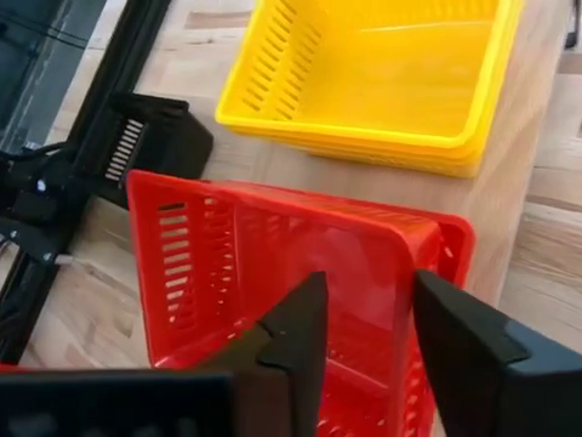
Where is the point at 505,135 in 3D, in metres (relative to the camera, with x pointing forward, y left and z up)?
(0.209, -0.120, 0.047)

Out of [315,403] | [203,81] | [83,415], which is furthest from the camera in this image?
[203,81]

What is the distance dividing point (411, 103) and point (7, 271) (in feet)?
1.91

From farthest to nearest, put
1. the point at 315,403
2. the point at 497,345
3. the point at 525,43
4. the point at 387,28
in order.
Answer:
the point at 387,28, the point at 525,43, the point at 315,403, the point at 497,345

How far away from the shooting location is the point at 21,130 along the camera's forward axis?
288.8cm

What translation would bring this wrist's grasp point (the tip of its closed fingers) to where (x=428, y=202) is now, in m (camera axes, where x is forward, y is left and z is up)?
(0.116, -0.057, 0.029)

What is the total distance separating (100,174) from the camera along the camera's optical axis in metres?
0.48

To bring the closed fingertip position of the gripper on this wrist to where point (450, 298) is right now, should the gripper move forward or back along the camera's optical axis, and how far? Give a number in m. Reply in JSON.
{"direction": "back", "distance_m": 0.024}

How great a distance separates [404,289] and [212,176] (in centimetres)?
32.5

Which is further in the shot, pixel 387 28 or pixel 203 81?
pixel 203 81

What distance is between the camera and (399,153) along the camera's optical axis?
184 millimetres

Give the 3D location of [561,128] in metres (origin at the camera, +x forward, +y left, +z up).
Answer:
(0.230, -0.171, 0.057)

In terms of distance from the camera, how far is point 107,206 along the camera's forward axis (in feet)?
1.63

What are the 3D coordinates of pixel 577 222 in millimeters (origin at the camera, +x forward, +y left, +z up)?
(212, -168, -2)

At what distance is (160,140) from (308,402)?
0.43 metres

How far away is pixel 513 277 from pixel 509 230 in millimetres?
46

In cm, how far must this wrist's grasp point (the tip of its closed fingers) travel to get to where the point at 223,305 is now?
13.1

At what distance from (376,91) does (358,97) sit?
0.041 feet

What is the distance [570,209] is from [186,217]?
217 millimetres

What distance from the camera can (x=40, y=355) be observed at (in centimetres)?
49.2

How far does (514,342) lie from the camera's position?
2.44 inches

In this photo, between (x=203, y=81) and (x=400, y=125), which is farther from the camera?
(x=203, y=81)

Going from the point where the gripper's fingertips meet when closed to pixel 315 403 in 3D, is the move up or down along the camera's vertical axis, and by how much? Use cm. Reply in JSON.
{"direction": "down", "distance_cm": 2.0}

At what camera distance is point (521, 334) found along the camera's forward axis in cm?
6.5

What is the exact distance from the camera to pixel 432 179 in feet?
0.74

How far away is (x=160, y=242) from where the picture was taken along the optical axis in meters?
0.20

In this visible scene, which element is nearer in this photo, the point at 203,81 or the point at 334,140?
the point at 334,140
